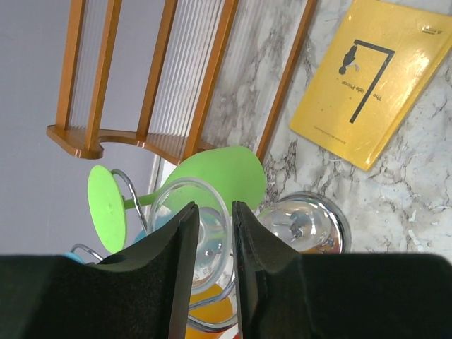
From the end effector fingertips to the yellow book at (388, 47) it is 14.9 inches.
